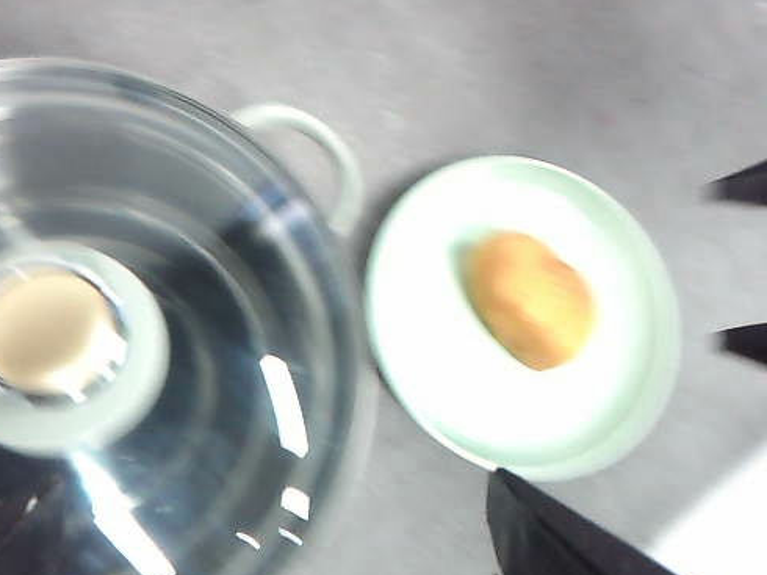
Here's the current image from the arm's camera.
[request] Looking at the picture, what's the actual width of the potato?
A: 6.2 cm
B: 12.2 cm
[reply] A
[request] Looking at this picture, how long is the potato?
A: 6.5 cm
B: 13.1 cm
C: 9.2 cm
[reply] C
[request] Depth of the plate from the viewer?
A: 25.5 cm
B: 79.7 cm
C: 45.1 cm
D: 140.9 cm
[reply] C
